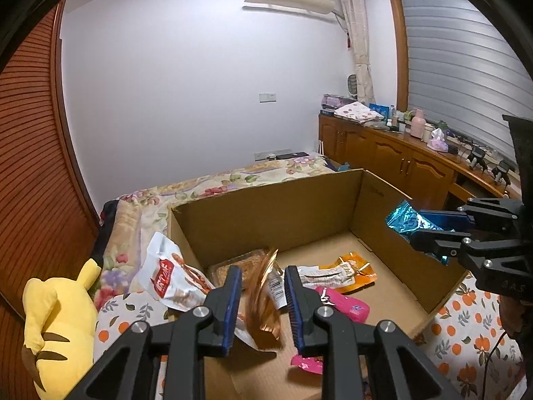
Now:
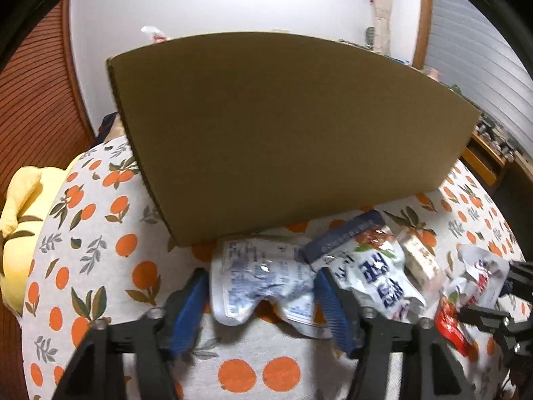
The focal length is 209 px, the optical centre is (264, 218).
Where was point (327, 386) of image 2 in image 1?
out of view
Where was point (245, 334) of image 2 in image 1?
out of view
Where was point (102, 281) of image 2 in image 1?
out of view
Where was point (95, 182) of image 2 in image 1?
hidden
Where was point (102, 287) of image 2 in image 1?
out of view
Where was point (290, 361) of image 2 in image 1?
out of view
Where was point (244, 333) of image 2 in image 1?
out of view
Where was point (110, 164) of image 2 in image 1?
hidden
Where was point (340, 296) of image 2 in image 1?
on the gripper
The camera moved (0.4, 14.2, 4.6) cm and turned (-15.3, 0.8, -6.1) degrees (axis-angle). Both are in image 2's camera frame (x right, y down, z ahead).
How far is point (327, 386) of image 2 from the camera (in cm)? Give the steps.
Same point in image 1: out of view, so can't triangulate
Depth: about 8.3 cm
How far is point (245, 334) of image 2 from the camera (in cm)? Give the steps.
Same point in image 1: out of view, so can't triangulate
Depth: about 10.3 cm
